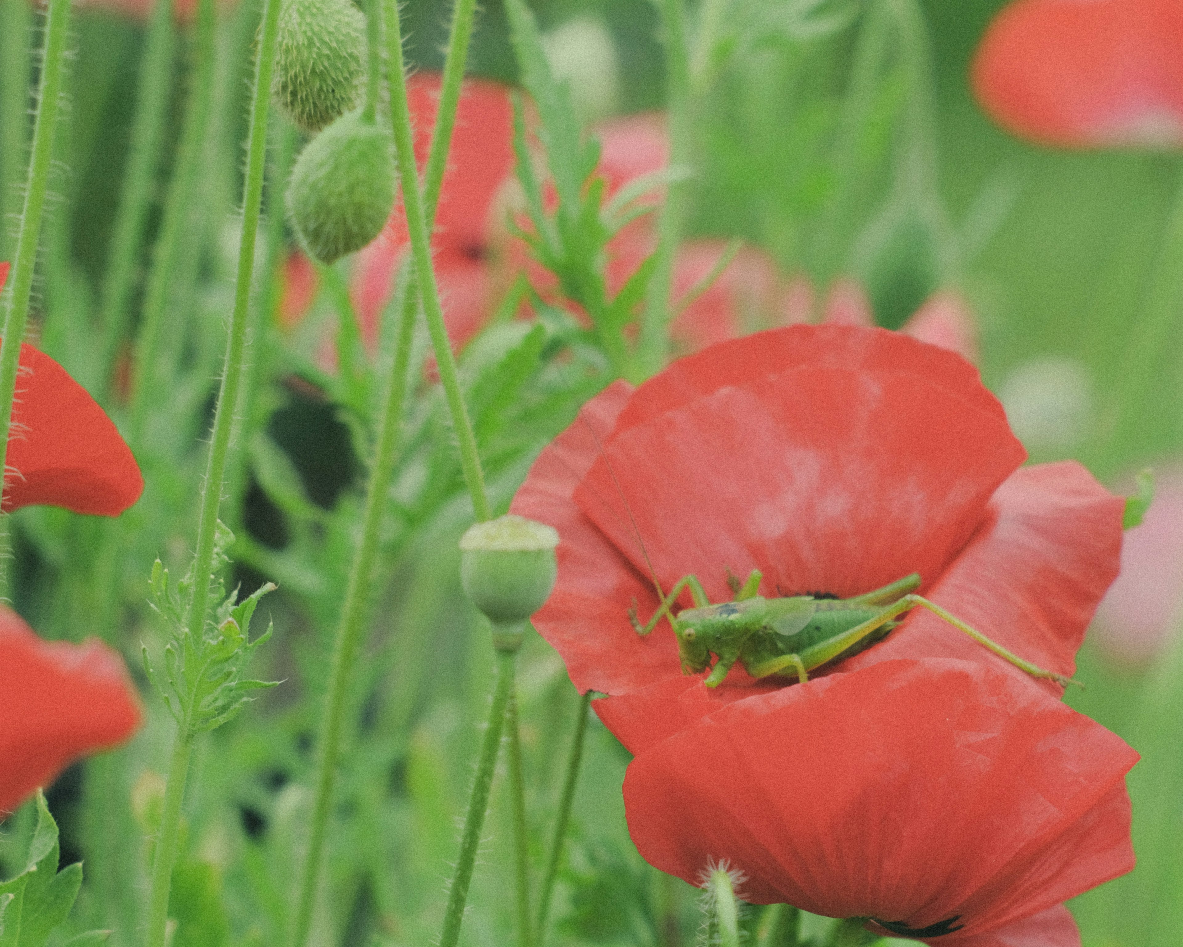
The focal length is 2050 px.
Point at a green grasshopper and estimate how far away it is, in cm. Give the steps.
Location: (795, 630)
Edge pixels: (636, 626), (1072, 680)
Apparent size = √((1072 - 636)² + (680 - 626)²) = 439 px
Physical size ≈ 5.9 cm
Distance = focal length · physical size / apparent size = 2050 · 5.9 / 439 = 27.6 cm
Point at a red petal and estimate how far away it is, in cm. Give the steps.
Location: (891, 796)
Edge pixels: (625, 792), (1125, 799)
Apparent size = √((1125 - 625)² + (799 - 792)²) = 500 px
Physical size ≈ 5.8 cm
Distance = focal length · physical size / apparent size = 2050 · 5.8 / 500 = 23.8 cm
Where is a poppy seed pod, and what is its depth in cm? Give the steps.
Location: (342, 187)
Edge pixels: (321, 260), (360, 112)
Apparent size = √((360 - 321)² + (260 - 112)²) = 153 px
Physical size ≈ 1.8 cm
Distance = focal length · physical size / apparent size = 2050 · 1.8 / 153 = 24.1 cm
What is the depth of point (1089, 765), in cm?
23.9
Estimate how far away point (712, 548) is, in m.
0.283
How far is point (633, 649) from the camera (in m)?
0.272
